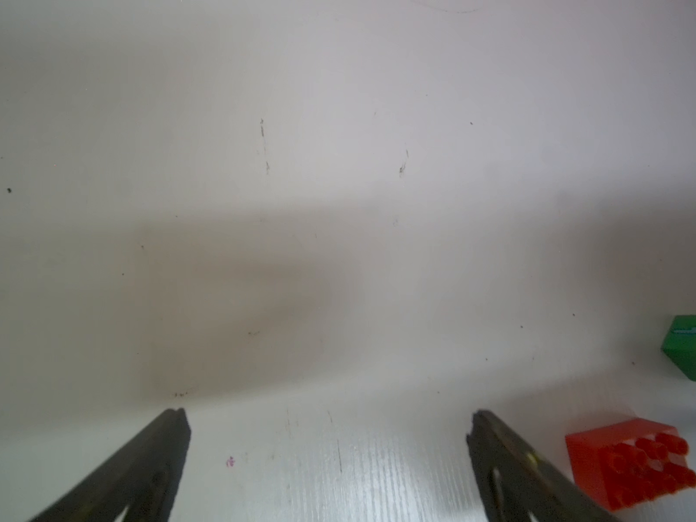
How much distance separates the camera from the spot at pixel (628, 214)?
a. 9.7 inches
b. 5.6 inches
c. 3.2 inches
a
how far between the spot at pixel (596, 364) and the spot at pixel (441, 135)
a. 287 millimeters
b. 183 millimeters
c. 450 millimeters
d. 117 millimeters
b
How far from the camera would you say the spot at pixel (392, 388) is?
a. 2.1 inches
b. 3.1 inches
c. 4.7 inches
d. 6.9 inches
d
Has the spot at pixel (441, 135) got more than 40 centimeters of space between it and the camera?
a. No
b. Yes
a
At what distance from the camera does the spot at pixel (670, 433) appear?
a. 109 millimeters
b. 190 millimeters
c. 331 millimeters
b
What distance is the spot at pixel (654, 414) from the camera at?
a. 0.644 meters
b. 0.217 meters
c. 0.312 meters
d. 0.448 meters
b
